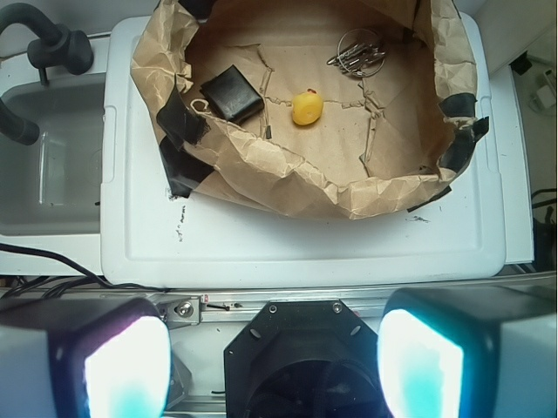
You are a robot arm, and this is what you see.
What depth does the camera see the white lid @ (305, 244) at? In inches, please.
~11.2 inches
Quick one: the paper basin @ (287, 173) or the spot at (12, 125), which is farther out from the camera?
The spot at (12, 125)
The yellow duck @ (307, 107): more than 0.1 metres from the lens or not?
Yes
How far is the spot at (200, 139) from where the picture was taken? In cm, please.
~19.6 centimetres
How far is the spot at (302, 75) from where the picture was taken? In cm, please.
~29.9 centimetres
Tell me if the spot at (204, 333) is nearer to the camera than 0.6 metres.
Yes
